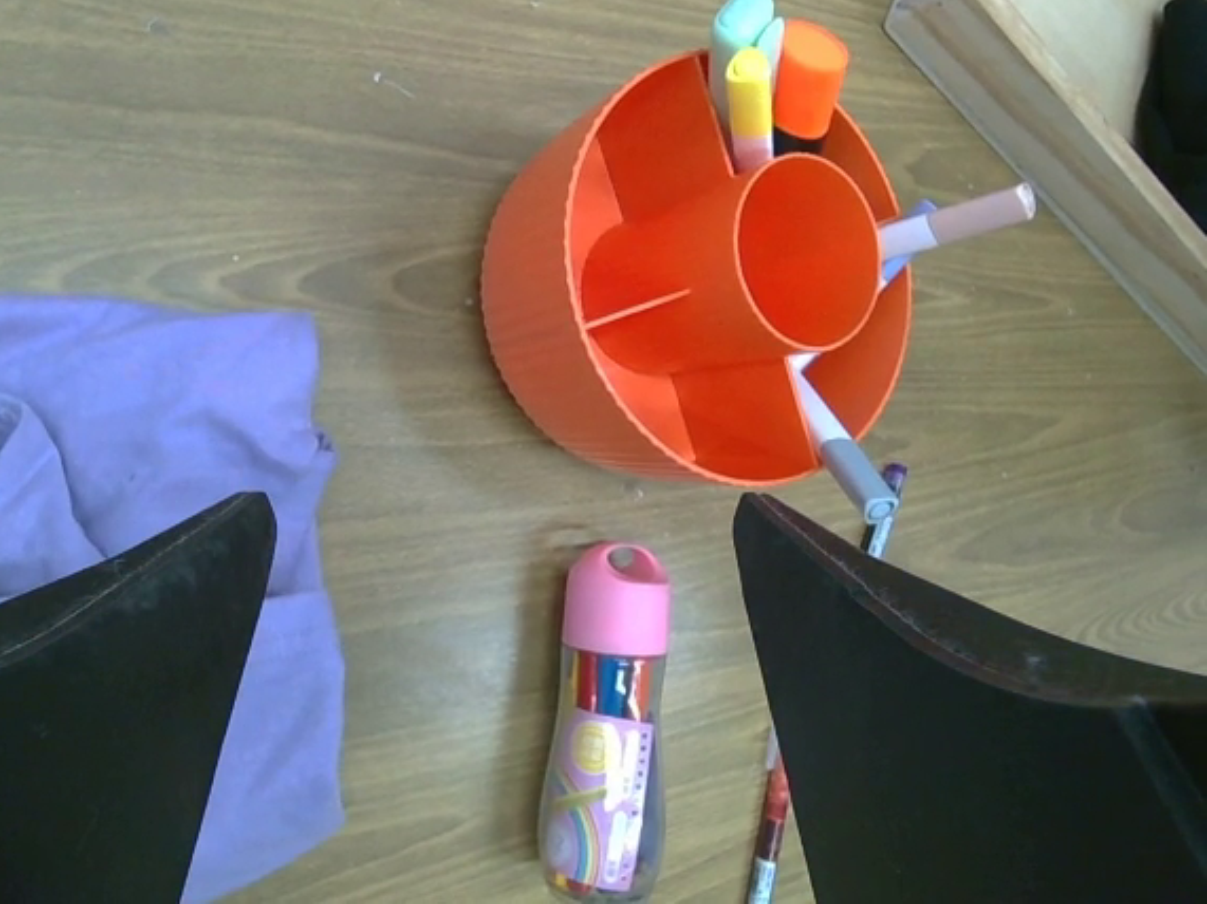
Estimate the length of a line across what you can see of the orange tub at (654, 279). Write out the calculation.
Physical size: about 16.0 cm
Edges: (504, 199), (901, 361)
Size in pixels = sqrt((901 - 504)^2 + (361 - 199)^2) = 429 px
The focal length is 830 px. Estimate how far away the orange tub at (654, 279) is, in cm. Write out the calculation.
Distance from the camera = focal length * physical size / size in pixels = 830 * 16.0 / 429 = 31.0 cm
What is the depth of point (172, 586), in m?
0.11
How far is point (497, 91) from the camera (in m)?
0.35
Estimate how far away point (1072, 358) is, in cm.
51.4
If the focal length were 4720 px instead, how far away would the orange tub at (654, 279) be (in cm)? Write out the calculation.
Distance from the camera = focal length * physical size / size in pixels = 4720 * 16.0 / 429 = 176.0 cm
